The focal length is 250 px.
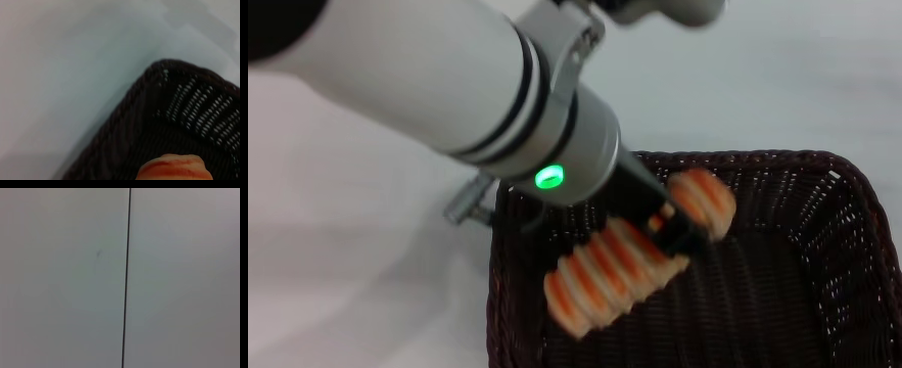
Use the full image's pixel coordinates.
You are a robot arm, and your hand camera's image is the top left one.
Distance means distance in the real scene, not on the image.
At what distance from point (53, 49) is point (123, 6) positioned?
0.740 feet

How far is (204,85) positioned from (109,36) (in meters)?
0.254

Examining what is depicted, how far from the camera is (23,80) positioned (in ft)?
1.632

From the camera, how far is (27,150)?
1.448 ft

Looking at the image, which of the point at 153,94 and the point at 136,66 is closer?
the point at 153,94

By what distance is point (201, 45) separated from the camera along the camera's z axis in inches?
25.08

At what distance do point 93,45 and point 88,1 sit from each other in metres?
0.136

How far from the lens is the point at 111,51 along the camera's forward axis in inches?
22.68

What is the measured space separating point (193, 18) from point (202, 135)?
328 mm

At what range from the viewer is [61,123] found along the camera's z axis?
0.476m

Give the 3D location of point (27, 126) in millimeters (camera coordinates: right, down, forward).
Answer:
(-166, 65, 459)

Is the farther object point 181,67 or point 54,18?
point 54,18

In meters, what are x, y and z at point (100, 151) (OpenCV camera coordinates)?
(-0.029, 0.092, 0.380)

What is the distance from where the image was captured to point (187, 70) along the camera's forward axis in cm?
44.4

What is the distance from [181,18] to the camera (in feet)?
2.204

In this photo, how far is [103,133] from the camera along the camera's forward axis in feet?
1.251
